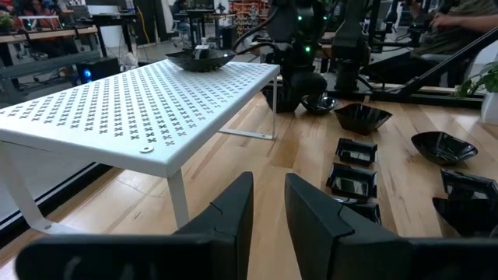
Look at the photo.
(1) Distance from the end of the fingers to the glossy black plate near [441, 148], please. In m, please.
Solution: 0.437 m
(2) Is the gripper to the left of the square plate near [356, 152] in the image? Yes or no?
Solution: Yes
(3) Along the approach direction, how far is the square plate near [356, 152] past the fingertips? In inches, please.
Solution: 11.9 in
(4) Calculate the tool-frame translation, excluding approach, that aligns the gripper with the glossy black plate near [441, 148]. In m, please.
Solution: 0.309 m to the right / 0.096 m down
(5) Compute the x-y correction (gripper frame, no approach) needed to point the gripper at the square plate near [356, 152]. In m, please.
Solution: 0.170 m to the right / 0.106 m down
